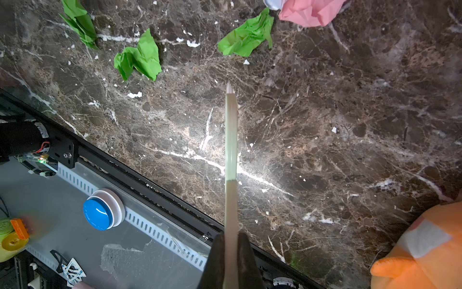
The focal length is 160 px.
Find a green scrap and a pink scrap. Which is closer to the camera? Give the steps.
Green scrap: at (77, 22), depth ≈ 26.2 cm
Pink scrap: at (310, 12), depth ≈ 17.9 cm
Comparison: 17.9 < 26.2
Answer: pink scrap
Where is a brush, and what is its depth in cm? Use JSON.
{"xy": [231, 140], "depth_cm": 9.2}
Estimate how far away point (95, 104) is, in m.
0.319
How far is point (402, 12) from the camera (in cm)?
17.6
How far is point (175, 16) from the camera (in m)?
0.239
